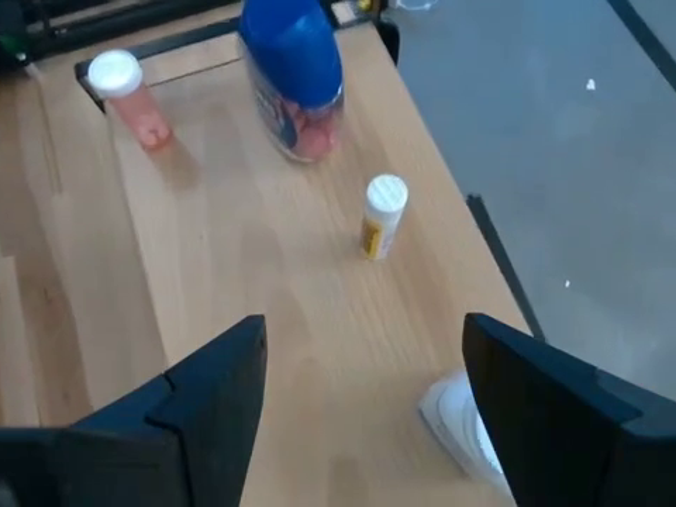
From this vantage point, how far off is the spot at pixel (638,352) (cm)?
About 124.0 cm.
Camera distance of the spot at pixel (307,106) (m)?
About 0.225 m.
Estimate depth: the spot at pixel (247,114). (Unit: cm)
About 30.1 cm.
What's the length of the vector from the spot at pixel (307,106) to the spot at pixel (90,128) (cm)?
About 34.6 cm.
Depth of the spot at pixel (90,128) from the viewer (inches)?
About 18.3 in.
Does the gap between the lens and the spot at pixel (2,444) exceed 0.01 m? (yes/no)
Yes.
